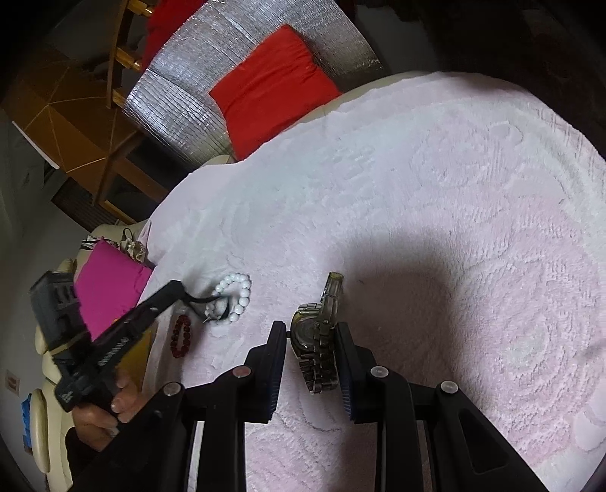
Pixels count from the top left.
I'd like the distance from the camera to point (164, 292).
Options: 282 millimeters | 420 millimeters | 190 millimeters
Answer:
190 millimeters
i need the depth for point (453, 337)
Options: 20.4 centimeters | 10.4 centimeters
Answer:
10.4 centimeters
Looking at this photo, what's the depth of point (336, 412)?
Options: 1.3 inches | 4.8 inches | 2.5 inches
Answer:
4.8 inches
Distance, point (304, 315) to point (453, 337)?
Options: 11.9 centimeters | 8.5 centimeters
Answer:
8.5 centimeters
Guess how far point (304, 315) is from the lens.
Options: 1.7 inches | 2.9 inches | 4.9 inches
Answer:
4.9 inches
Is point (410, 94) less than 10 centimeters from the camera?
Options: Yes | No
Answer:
No
